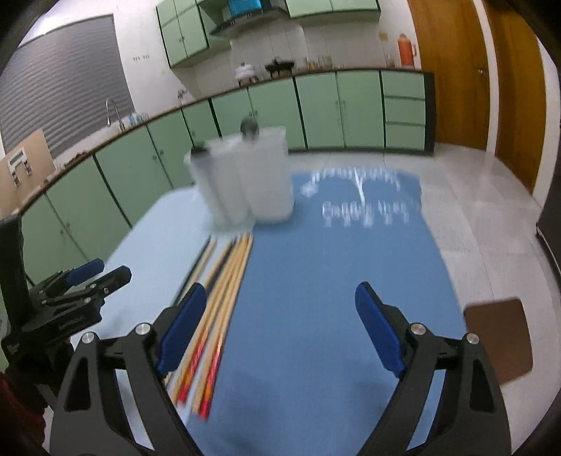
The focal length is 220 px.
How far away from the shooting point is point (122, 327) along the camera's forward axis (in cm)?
21.0

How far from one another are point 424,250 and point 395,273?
0.182 feet

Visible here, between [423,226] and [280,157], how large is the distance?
8.53 inches

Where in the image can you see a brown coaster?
(500,342)

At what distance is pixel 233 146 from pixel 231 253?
0.488 ft

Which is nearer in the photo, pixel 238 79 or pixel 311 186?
pixel 311 186

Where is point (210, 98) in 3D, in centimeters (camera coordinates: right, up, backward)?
(-73.3, 137.1, -185.0)

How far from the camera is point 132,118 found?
5.093 ft

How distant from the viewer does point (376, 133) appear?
62.21 inches

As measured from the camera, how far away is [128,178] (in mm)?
1232

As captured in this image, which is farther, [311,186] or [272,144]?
[311,186]

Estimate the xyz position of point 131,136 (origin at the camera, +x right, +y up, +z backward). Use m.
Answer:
(-1.087, 0.679, -1.173)

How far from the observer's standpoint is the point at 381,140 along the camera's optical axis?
1603 mm

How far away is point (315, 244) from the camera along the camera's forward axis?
269 mm

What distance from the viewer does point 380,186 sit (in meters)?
0.340

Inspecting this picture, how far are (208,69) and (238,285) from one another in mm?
2966

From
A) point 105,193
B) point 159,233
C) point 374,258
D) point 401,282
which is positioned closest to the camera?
point 401,282

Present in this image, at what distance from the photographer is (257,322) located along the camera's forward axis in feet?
0.652
